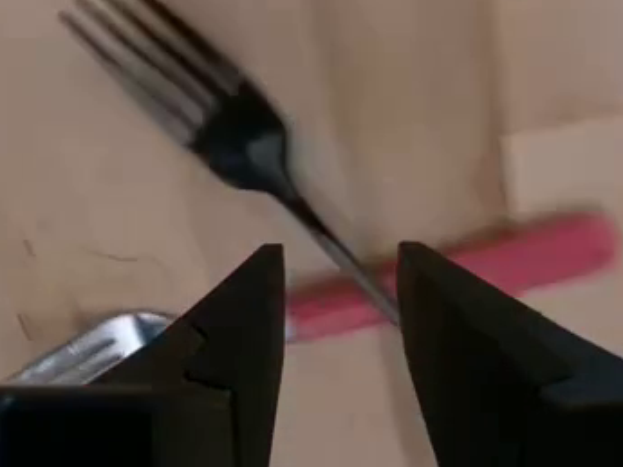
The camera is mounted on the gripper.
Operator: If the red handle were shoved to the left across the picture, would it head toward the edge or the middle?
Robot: the middle
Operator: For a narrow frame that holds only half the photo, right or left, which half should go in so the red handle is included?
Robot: right
